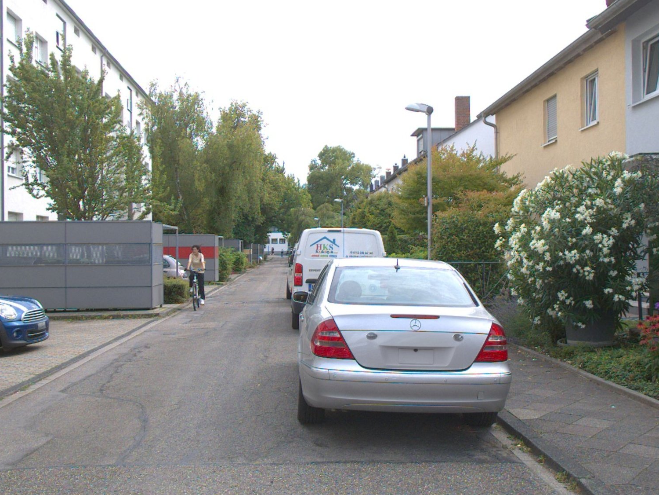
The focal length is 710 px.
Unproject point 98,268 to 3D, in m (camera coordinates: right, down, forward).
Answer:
(-6.11, 0.52, 18.74)

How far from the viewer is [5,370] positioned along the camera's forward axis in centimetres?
1005

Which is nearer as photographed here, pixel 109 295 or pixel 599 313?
pixel 599 313

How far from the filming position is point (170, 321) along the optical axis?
1672 cm

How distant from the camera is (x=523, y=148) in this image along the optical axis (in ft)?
71.4

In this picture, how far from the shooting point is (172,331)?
14.3 metres

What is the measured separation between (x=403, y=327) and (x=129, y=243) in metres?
14.5

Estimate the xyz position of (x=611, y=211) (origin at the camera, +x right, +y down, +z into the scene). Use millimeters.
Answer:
(3629, -442, 9153)

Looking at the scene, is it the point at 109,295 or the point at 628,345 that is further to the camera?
the point at 109,295

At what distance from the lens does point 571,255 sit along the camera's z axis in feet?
29.4

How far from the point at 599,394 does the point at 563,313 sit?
2.07 metres

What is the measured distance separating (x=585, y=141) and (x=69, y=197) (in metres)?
15.9

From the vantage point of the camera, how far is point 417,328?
5451 millimetres

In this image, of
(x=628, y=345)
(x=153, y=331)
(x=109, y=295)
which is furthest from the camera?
(x=109, y=295)

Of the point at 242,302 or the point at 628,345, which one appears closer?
the point at 628,345

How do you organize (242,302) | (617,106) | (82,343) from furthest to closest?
(242,302) > (617,106) > (82,343)

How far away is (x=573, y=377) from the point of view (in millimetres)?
8116

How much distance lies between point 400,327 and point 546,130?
16034mm

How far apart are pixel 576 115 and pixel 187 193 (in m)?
36.1

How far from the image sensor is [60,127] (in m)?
22.4

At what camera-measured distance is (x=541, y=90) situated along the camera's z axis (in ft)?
66.2

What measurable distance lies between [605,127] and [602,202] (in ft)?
26.0

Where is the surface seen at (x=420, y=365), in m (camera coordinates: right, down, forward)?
(0.70, 0.86, 5.46)
